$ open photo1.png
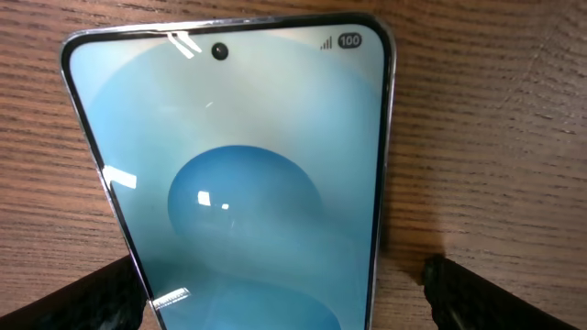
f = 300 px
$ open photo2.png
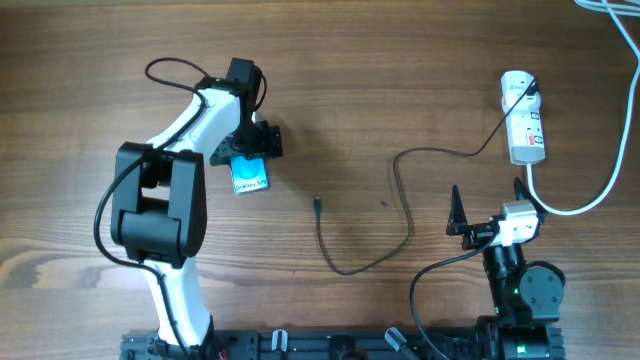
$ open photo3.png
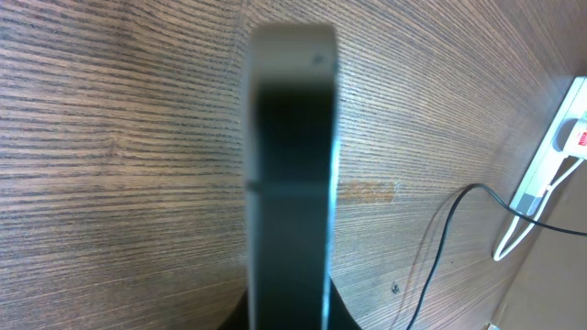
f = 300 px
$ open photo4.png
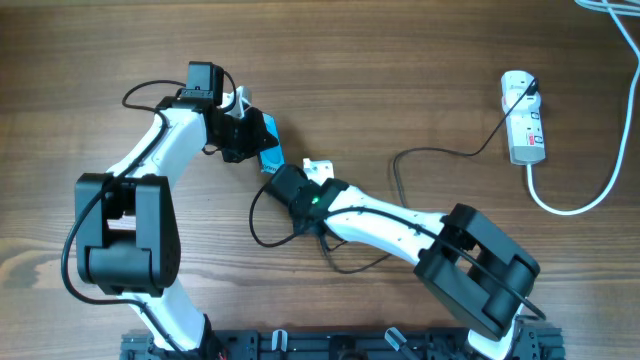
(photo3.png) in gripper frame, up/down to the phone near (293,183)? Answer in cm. up 4.9
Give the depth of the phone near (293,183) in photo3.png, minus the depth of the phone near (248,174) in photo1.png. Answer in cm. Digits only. -2.5
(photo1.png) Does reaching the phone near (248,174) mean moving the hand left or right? left
